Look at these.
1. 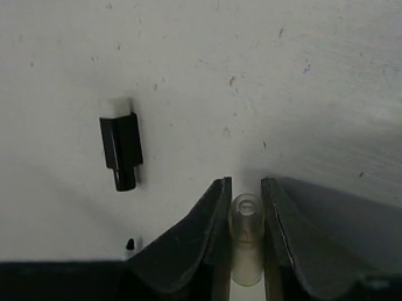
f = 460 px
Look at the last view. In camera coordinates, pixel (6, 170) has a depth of 34.5 centimetres.
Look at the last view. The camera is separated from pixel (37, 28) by 25.7 centimetres.
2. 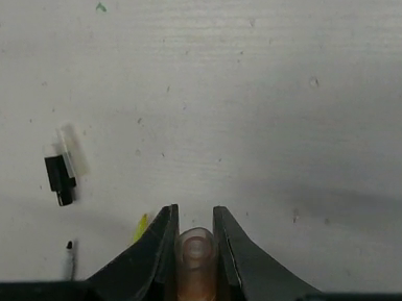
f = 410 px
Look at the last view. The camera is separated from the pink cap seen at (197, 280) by 12.0 centimetres.
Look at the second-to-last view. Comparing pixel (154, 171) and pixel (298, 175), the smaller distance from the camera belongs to pixel (298, 175).
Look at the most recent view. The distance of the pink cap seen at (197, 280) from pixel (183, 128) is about 11.5 centimetres.
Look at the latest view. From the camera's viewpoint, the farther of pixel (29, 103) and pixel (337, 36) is pixel (29, 103).
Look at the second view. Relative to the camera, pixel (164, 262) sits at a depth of 9.1 centimetres.
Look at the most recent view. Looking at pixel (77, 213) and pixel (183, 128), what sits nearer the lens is pixel (183, 128).
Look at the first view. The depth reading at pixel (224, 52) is 15.3 centimetres.
